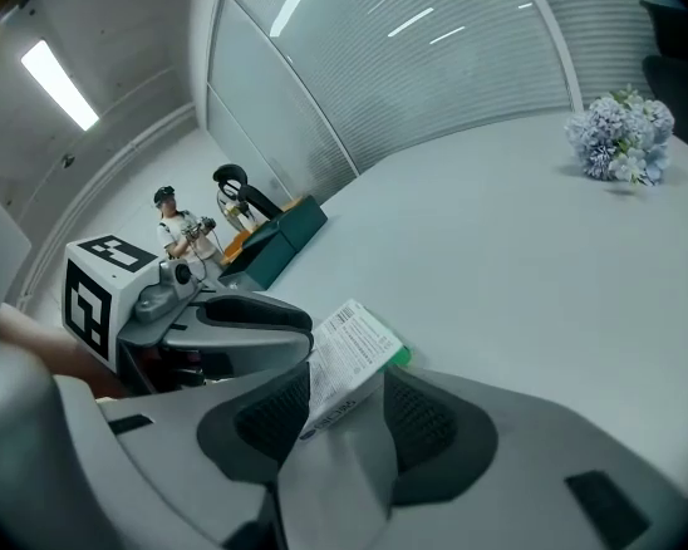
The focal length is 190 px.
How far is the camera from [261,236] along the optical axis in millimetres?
496

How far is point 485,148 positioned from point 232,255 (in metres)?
1.750

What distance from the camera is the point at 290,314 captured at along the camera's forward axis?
17.0cm

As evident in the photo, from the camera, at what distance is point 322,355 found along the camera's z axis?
0.146 metres

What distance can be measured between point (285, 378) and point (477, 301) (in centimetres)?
14.2

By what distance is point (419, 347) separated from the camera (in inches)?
5.17

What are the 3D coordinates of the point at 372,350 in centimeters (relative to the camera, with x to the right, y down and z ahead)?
(2.0, 5.3, 12.8)

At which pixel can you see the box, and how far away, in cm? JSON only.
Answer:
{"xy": [350, 349], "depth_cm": 13.7}

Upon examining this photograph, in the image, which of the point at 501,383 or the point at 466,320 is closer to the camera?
the point at 501,383

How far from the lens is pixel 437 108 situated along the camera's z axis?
0.587 meters

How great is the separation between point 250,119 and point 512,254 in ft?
7.365

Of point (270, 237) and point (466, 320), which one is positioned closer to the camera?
point (466, 320)

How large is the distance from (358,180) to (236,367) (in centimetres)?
82.3

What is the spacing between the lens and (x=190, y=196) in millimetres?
2516

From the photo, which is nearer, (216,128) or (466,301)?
(466,301)

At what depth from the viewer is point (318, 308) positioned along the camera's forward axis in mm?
240

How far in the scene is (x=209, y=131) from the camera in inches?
89.49

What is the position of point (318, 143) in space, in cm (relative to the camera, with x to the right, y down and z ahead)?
(-18.2, -94.6, 119.3)
